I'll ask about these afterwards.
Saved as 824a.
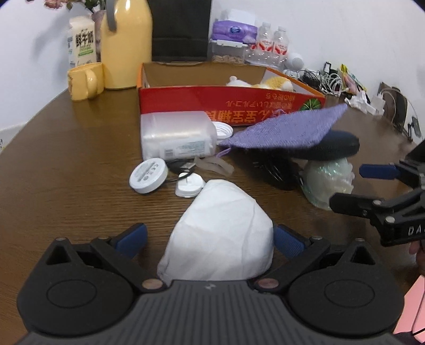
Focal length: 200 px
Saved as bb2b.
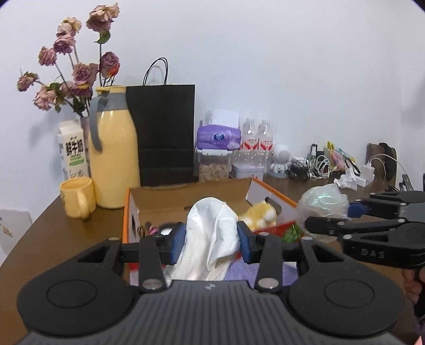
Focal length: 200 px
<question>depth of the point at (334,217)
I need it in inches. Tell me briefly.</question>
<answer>Roughly 6.9 inches from the viewpoint.</answer>
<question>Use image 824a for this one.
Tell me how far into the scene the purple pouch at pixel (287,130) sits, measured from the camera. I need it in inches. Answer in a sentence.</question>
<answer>That's 7.2 inches.</answer>
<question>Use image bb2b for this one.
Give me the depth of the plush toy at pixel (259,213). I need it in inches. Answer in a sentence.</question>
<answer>It's about 13.5 inches away.</answer>
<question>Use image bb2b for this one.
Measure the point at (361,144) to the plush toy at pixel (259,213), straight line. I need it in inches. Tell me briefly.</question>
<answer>Around 39.6 inches, point to point.</answer>
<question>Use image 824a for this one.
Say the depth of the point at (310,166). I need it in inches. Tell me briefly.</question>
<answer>Roughly 7.2 inches from the viewpoint.</answer>
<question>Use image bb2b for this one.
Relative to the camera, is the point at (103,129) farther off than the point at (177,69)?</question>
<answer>no</answer>
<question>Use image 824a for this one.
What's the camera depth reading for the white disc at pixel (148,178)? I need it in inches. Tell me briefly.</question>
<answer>Approximately 7.0 inches.</answer>
